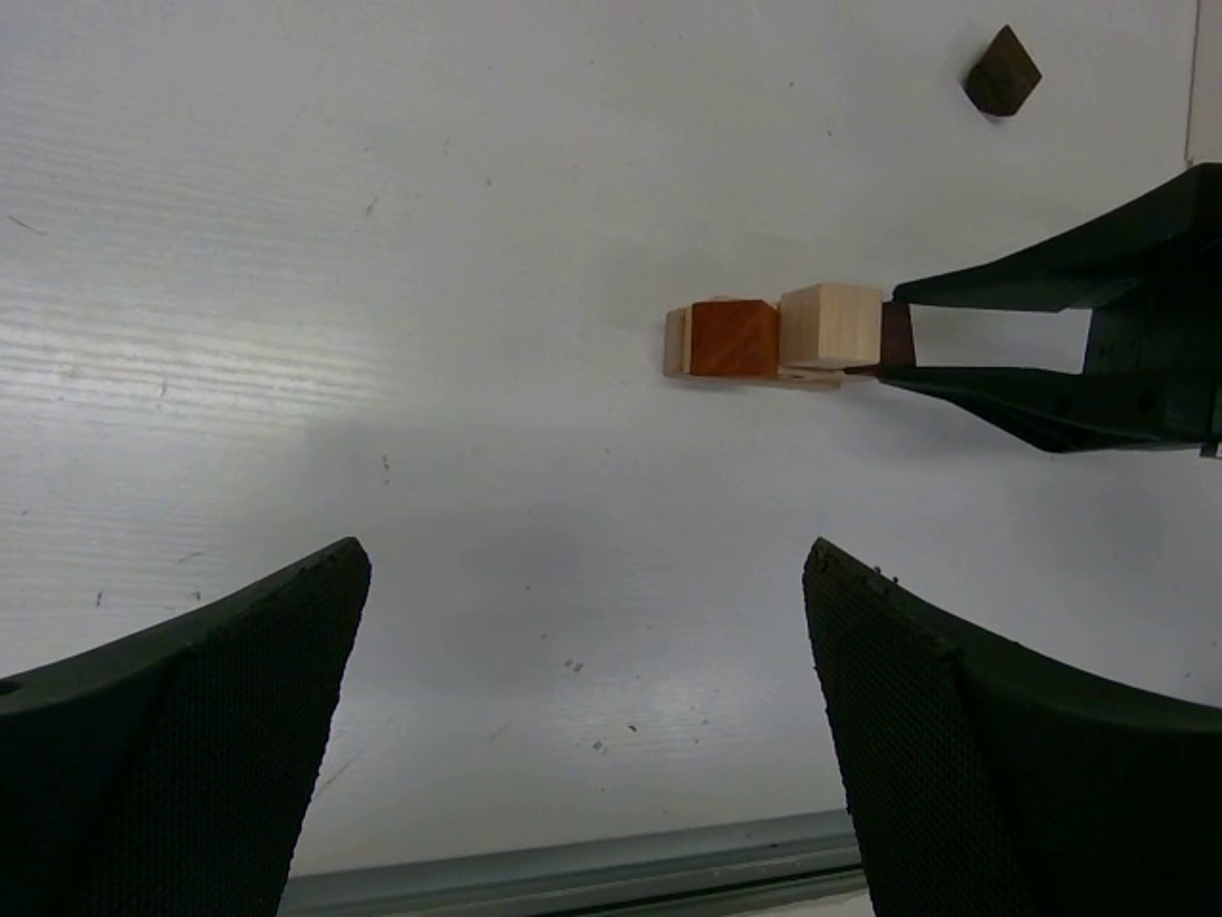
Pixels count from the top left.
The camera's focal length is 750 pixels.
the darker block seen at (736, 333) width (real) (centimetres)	3.5
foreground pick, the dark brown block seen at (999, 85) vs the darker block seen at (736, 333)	darker block
